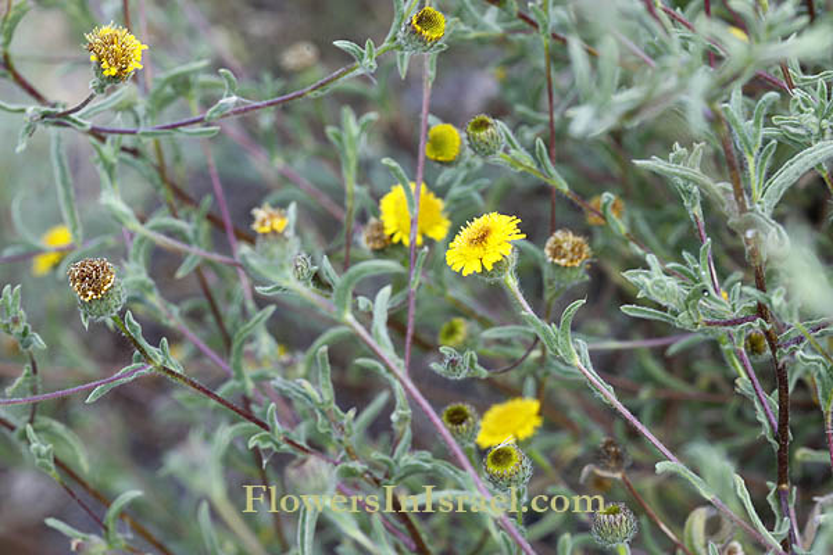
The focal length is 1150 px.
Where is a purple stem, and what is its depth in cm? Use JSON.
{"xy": [417, 210], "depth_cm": 20.2}
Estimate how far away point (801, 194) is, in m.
0.26
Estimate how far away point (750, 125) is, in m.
0.17
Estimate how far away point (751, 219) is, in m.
0.16
